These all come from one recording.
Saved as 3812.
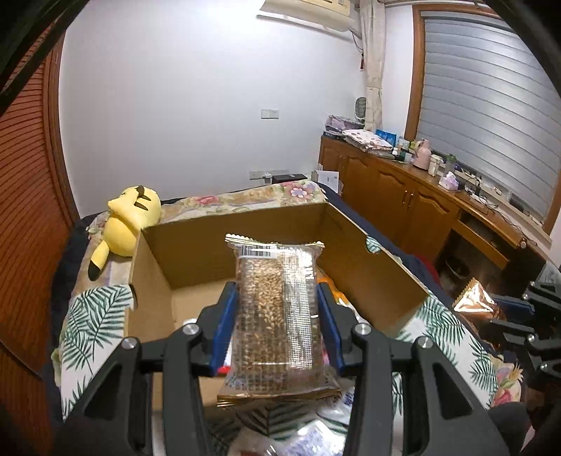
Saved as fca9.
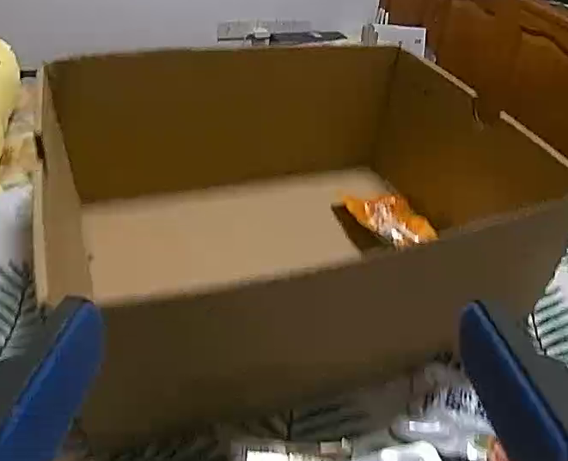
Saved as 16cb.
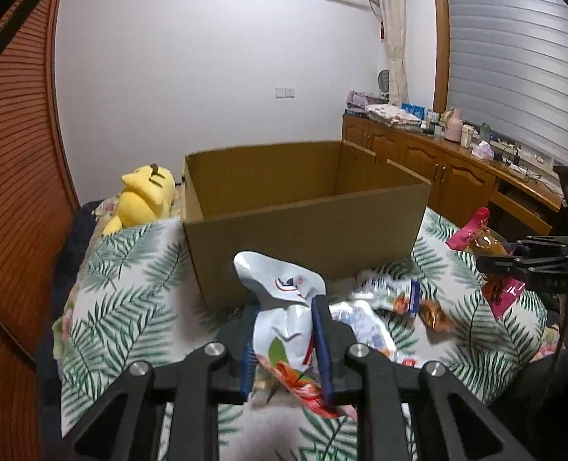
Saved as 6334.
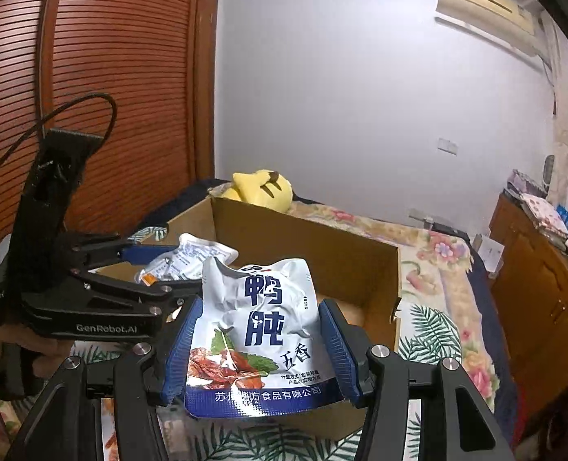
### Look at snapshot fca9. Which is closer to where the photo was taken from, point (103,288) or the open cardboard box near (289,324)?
open cardboard box near (289,324)

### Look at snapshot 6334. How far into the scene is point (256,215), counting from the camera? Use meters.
0.39

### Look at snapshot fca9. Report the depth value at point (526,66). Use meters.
1.59

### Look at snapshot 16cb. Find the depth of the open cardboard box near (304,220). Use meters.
0.24

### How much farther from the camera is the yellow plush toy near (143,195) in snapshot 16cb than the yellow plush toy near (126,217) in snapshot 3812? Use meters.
0.16

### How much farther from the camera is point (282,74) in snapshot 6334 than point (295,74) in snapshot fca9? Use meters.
1.32

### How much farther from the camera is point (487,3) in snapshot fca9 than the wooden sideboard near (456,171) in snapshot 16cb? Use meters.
0.42

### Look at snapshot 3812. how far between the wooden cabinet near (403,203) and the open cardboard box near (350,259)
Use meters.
1.33

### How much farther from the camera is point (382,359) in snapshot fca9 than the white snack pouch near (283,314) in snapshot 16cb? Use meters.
0.18

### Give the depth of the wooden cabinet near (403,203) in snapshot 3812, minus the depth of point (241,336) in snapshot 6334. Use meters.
1.27

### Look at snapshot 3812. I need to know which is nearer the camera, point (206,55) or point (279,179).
point (206,55)

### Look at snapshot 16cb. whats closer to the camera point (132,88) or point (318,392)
point (318,392)

